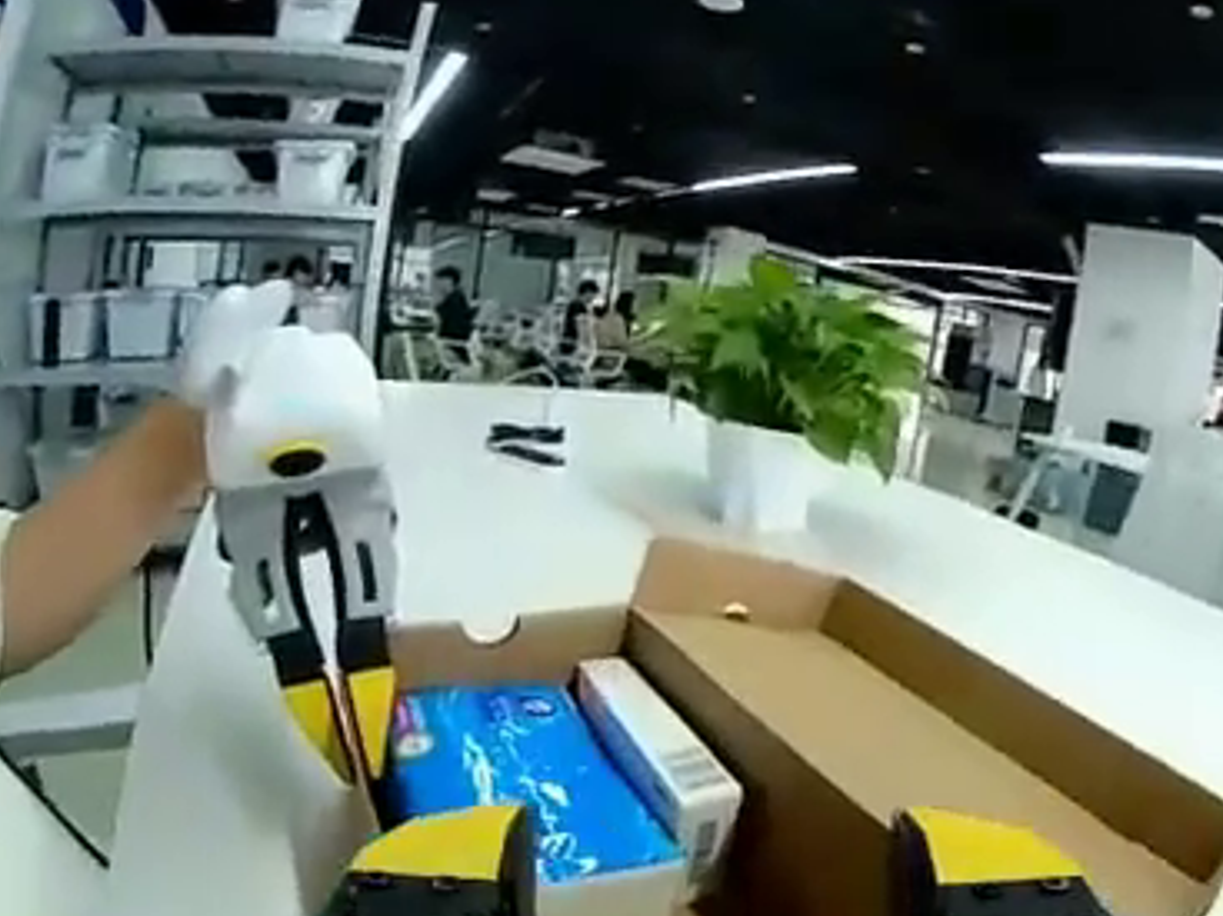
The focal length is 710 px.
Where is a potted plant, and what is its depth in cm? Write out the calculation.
Pixel: (801, 371)
Opposite edges: (712, 418), (913, 340)
Span in pixels = sqrt((913 - 712)^2 + (418 - 340)^2) = 216 px
True span ≈ 25.9 cm
Depth = focal length * true span / span in pixels = 710 * 25.9 / 216 = 85.1 cm
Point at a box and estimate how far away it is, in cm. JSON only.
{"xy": [644, 734], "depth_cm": 29.3}
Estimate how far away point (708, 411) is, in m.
0.840
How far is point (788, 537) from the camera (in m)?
0.856
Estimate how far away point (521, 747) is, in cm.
27.9
